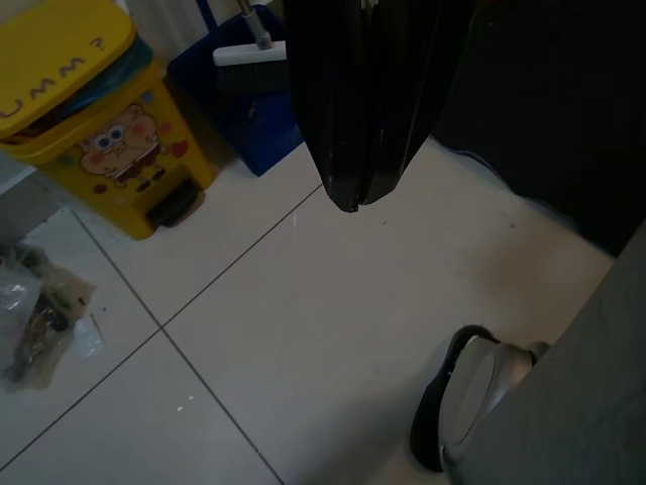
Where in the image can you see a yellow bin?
(97, 121)

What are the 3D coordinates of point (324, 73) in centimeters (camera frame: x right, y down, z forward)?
(0.0, -2.6, 6.4)

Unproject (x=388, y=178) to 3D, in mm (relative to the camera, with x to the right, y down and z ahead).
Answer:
(13, -12, 81)

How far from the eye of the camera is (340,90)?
0.065 meters

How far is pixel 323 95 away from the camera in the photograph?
6.7 cm

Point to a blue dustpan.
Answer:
(246,100)

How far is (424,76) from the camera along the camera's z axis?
64 millimetres

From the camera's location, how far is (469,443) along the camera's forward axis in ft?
0.766

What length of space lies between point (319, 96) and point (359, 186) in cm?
2.2

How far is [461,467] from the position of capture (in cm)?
24.4

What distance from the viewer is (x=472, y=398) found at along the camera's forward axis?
0.257 metres

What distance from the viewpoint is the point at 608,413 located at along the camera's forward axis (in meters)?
0.098

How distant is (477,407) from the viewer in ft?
0.795

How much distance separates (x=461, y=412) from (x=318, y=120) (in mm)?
256
